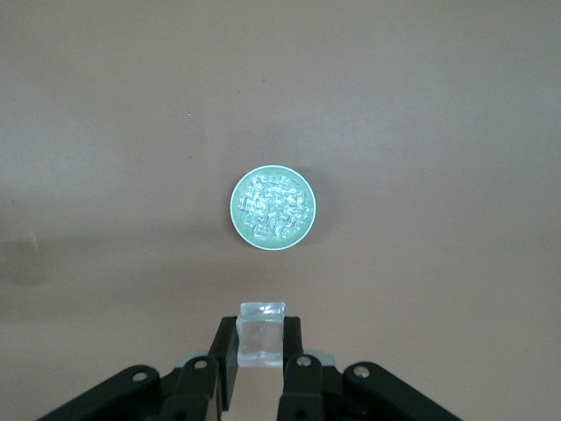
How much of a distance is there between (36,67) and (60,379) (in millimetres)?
558

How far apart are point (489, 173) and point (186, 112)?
0.52m

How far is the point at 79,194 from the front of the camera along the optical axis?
58.6 cm

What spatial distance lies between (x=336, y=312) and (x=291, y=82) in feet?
1.33

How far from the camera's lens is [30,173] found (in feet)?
1.91

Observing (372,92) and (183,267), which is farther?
(183,267)

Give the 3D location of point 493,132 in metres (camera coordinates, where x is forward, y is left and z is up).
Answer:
(0.565, -0.354, 0.134)

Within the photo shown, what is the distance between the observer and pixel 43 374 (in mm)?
627

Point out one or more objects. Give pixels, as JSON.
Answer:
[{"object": "clear ice cube", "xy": [261, 338]}]

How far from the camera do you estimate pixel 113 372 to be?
24.63 inches

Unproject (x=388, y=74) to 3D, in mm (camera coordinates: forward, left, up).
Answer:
(556, -175, 226)

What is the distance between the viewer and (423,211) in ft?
1.91

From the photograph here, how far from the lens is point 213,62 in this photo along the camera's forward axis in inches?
21.93

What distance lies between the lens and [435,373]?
620 mm

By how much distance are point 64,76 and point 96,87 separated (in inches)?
2.23

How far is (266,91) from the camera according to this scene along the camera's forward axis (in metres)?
0.56

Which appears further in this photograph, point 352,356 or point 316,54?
point 352,356
